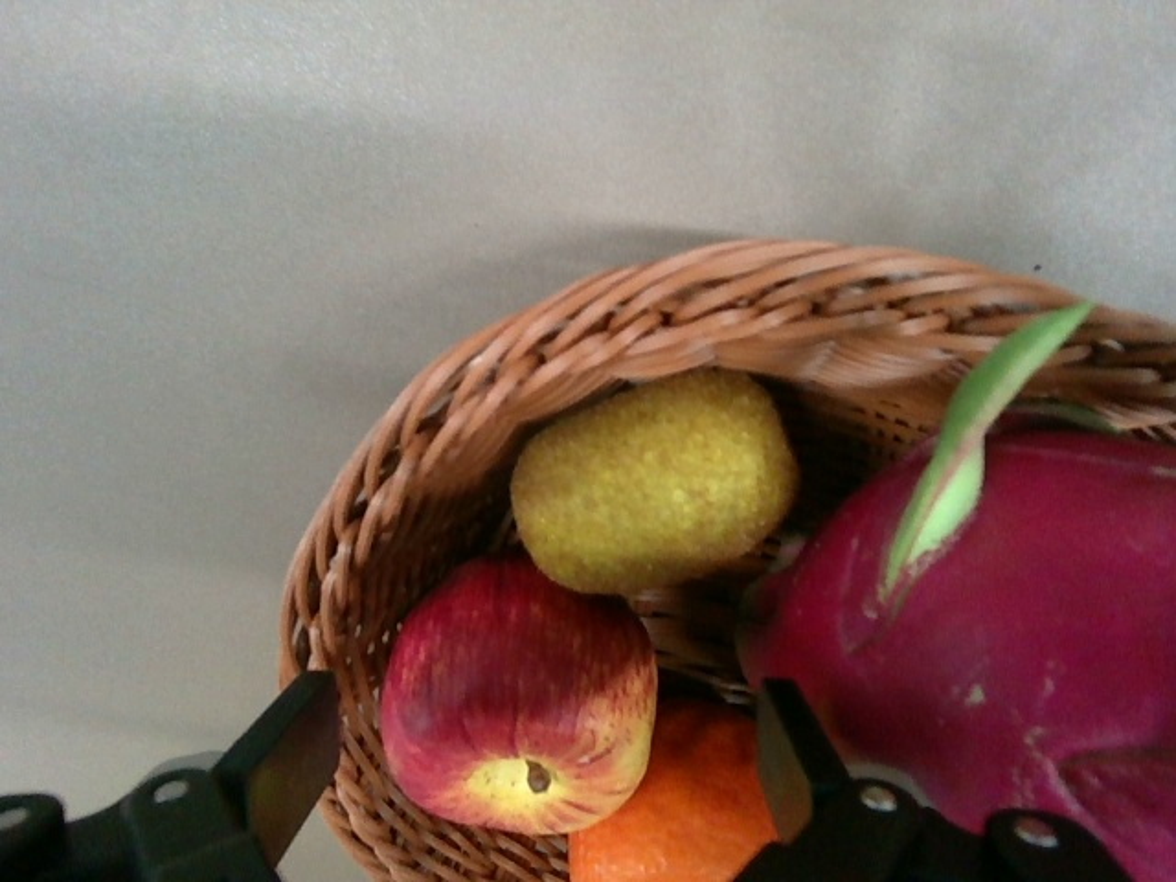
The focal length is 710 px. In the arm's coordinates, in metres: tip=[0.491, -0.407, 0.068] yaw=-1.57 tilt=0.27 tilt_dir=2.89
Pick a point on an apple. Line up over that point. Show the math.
Apple: pixel (519, 695)
Going straight down, the gripper lands at: (549, 718)
Error right in the image ≈ -0.006 m
Error up in the image ≈ 0.008 m
Image right, in the arm's axes = (cos(yaw), sin(yaw)) = (cos(-1.57), sin(-1.57)) = (0.001, -1.000)
Image up, in the arm's axes = (-sin(yaw), cos(yaw)) = (1.000, 0.001)
Move = error right × image right + error up × image up = -0.006 × (0.001, -1.000) + 0.008 × (1.000, 0.001) = (0.008, 0.006) m
New position = tip + move = (0.491, -0.407) + (0.008, 0.006) = (0.499, -0.401) m
Length of the move = √(0.008² + 0.006²) = 0.010 m
Lined up before the move (within 0.02 m)? 0.010 < 0.02, so yes
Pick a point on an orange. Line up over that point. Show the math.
Orange: pixel (689, 822)
Going straight down, the gripper lands at: (549, 718)
Error right in the image ≈ 0.034 m
Error up in the image ≈ -0.040 m
Image right, in the arm's axes = (cos(yaw), sin(yaw)) = (cos(-1.57), sin(-1.57)) = (0.001, -1.000)
Image up, in the arm's axes = (-sin(yaw), cos(yaw)) = (1.000, 0.001)
Move = error right × image right + error up × image up = 0.034 × (0.001, -1.000) + (-0.040) × (1.000, 0.001) = (-0.040, -0.034) m
New position = tip + move = (0.491, -0.407) + (-0.040, -0.034) = (0.451, -0.441) m
Length of the move = √((-0.040)² + (-0.034)²) = 0.052 m
Lined up before the move (within 0.02 m)? 0.052 ≥ 0.02, so no
